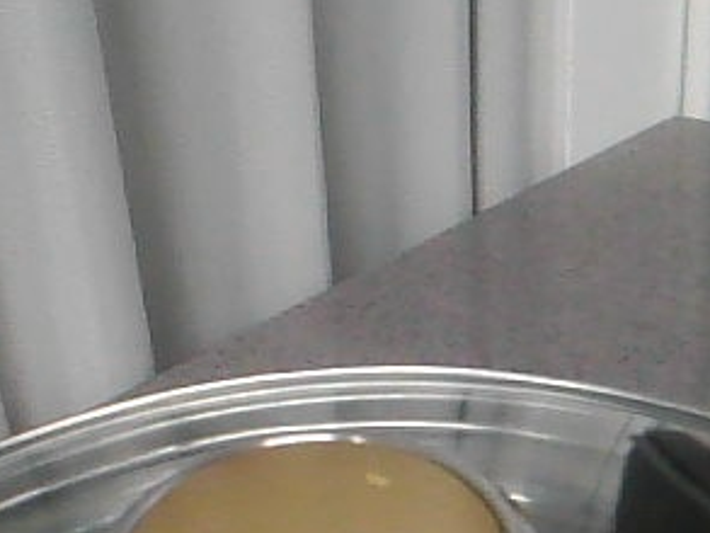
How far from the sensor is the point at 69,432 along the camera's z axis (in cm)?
23.1

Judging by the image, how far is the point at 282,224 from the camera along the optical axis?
0.589 metres

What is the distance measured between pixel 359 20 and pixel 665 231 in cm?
19.4

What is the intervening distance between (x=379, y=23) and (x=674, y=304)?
0.662ft

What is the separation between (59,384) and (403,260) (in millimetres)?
190

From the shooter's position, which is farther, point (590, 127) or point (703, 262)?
point (590, 127)

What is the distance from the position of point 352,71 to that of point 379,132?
3.9 cm

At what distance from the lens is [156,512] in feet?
0.373

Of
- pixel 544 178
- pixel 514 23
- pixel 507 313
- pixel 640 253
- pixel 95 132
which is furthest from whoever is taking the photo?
pixel 544 178

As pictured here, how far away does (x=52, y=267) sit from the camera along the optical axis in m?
0.494

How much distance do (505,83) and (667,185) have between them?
0.355ft

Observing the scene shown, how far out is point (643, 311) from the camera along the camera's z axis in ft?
1.838

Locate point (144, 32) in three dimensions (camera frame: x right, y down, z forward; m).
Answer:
(-0.094, -0.104, 0.525)

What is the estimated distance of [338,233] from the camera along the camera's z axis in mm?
642

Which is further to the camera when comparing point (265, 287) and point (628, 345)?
point (265, 287)

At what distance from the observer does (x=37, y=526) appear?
0.226 meters

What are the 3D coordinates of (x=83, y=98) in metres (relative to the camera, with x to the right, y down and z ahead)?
(-0.108, -0.067, 0.470)

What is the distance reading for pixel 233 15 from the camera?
1.759 feet

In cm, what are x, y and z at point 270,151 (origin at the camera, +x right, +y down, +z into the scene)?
(-4.1, -5.5, 56.9)

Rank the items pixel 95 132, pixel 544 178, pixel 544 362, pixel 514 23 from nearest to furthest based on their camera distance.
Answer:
pixel 95 132, pixel 544 362, pixel 514 23, pixel 544 178

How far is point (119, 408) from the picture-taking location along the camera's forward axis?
23.6 cm

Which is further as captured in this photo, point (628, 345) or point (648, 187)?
point (648, 187)

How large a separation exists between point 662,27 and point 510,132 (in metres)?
0.144
